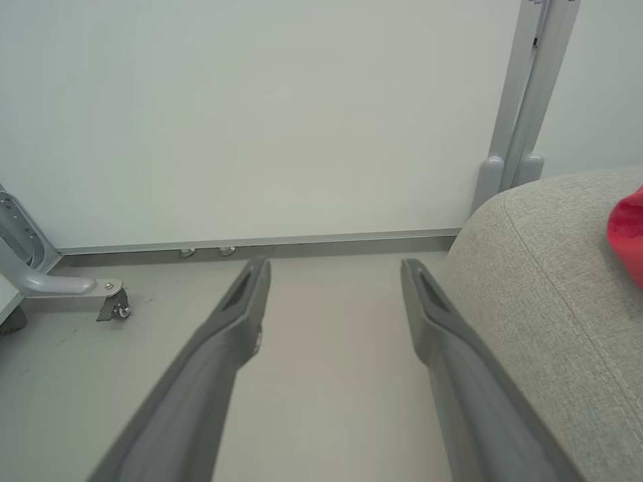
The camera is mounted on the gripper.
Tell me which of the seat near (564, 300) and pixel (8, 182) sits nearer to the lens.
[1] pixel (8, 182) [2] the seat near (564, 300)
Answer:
[2] the seat near (564, 300)
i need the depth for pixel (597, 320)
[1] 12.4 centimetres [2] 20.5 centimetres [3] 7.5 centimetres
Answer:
[2] 20.5 centimetres
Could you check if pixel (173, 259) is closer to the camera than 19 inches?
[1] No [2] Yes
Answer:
[1] No
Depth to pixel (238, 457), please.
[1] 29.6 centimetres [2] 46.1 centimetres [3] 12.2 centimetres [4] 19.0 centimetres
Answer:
[2] 46.1 centimetres
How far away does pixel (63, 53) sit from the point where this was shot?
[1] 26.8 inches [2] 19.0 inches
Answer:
[2] 19.0 inches
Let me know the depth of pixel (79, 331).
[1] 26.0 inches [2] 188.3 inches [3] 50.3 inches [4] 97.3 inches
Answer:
[1] 26.0 inches
